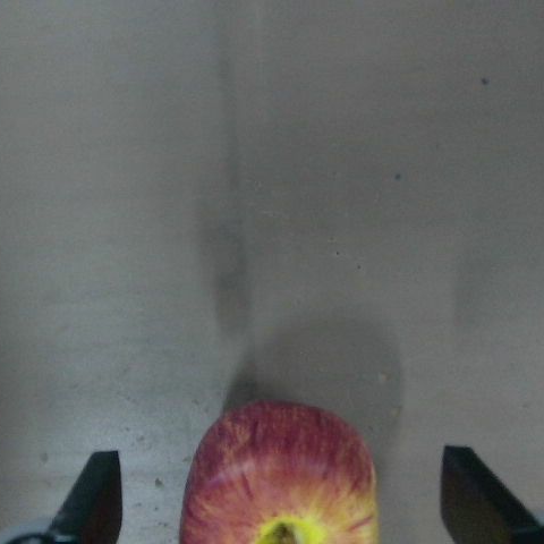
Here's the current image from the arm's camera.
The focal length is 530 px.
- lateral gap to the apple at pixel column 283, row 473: 1 millimetre to the right.
